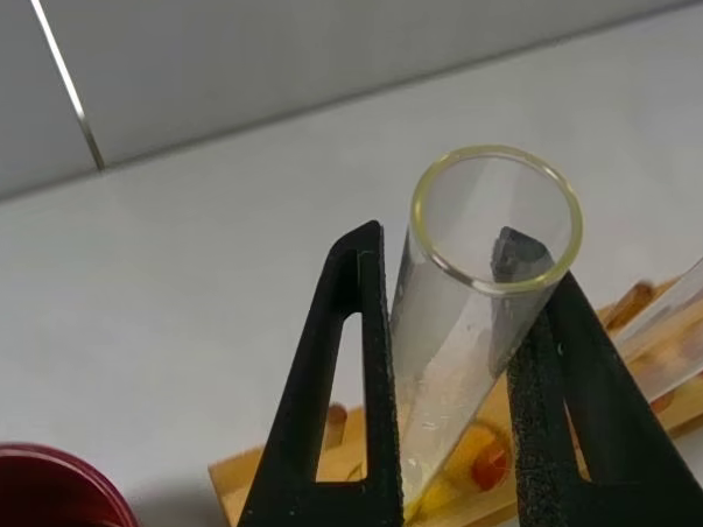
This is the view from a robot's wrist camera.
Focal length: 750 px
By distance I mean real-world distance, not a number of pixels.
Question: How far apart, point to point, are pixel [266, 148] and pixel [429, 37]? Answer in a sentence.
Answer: My estimate is 0.100 metres.

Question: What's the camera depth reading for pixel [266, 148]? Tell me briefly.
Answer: 0.384 metres from the camera.

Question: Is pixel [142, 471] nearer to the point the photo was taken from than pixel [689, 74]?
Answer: Yep

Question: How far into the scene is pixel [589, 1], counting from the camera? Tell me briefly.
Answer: 0.411 metres, roughly.

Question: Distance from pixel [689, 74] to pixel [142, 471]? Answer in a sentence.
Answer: I'd say 0.360 metres.

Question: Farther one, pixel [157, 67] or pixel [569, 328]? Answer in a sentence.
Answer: I think pixel [157, 67].

